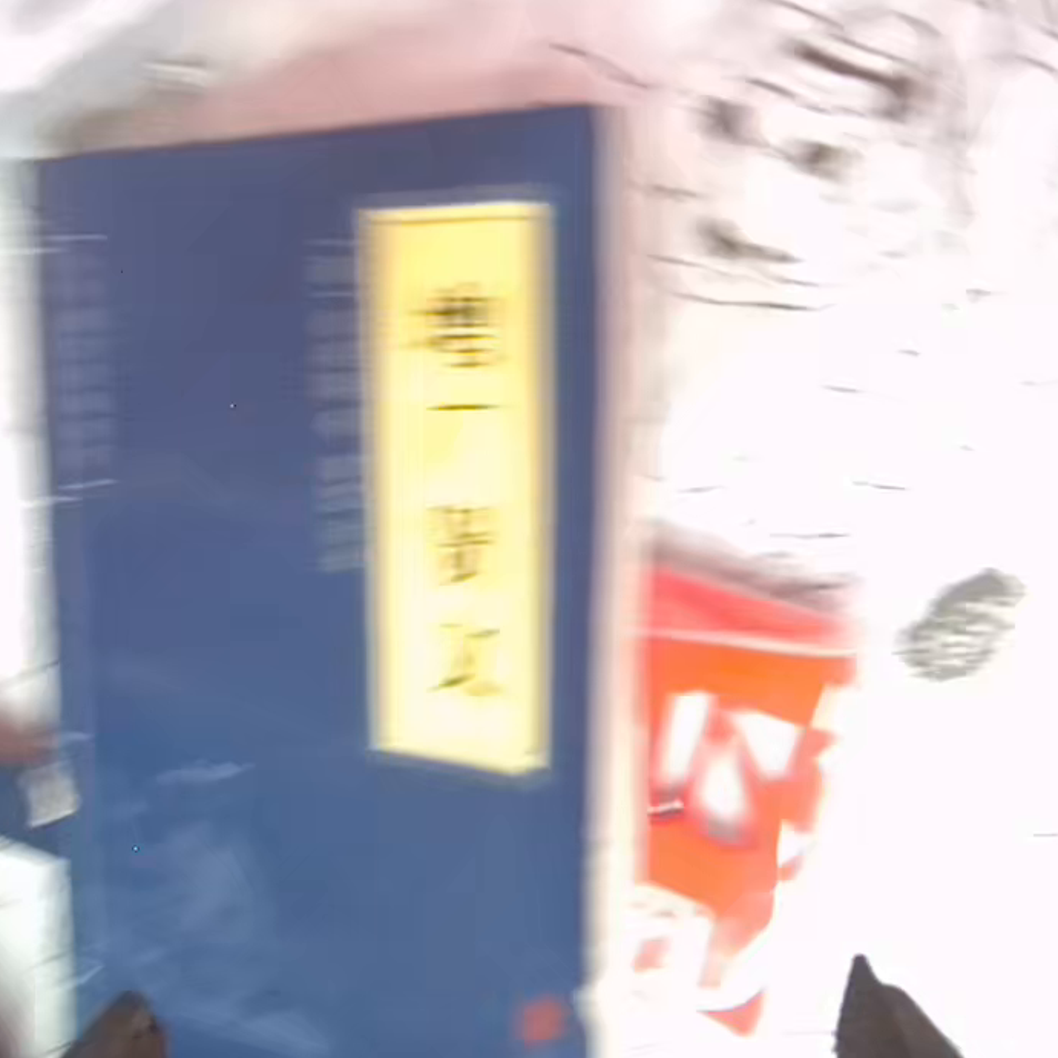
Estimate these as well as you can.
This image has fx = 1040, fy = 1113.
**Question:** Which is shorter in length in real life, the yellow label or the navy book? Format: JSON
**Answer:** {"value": "yellow label"}

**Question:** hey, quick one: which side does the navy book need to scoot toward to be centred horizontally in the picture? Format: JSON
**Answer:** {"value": "right"}

